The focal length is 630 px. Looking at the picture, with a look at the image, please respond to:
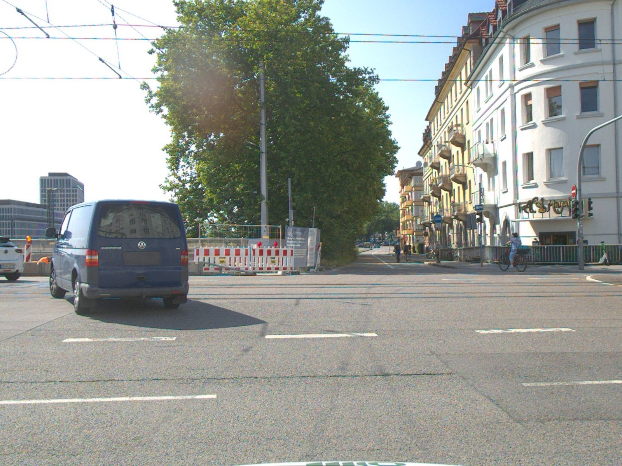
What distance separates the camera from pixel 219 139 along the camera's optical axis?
39897mm

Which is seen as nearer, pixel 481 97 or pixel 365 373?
pixel 365 373

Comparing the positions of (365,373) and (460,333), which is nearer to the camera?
(365,373)

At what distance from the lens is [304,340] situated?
8.59 metres

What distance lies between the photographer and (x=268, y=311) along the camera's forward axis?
1138 centimetres

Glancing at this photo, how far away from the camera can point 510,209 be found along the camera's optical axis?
40661 mm

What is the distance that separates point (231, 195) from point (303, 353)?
1101 inches

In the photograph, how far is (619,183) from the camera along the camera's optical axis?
34.6 metres

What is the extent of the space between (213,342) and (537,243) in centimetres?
2787

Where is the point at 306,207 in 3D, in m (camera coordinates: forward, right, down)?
(34.21, -0.27, -1.33)

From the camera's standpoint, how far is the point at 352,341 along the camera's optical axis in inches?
335

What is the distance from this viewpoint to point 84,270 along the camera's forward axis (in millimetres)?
10559

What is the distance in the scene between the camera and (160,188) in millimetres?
38904

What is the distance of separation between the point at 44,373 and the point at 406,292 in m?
9.18

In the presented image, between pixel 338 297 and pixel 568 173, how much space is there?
26608mm

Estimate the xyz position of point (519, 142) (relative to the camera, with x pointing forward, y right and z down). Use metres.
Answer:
(38.65, 12.92, -5.37)

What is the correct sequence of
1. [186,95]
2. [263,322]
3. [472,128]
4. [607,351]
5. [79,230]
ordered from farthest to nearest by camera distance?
[472,128], [186,95], [79,230], [263,322], [607,351]

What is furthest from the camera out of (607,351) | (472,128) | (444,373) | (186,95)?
(472,128)

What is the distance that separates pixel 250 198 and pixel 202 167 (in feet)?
11.4

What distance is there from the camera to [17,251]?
19833 millimetres

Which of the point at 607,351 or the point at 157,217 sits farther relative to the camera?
the point at 157,217

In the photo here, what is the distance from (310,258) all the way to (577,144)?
1750cm

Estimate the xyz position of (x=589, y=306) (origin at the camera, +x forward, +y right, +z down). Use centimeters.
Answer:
(1155, 516, 131)
